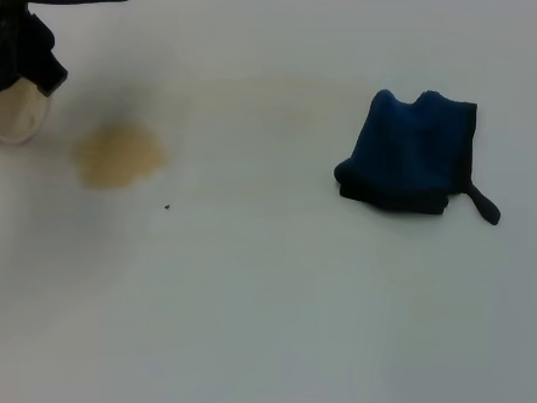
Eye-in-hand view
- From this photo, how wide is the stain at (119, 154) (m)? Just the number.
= 0.071
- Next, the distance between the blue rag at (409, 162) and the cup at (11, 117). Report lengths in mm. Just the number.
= 331
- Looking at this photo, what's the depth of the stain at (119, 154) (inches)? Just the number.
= 24.7
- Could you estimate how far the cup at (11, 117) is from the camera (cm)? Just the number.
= 61.9
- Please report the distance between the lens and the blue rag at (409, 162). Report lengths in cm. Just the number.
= 60.2
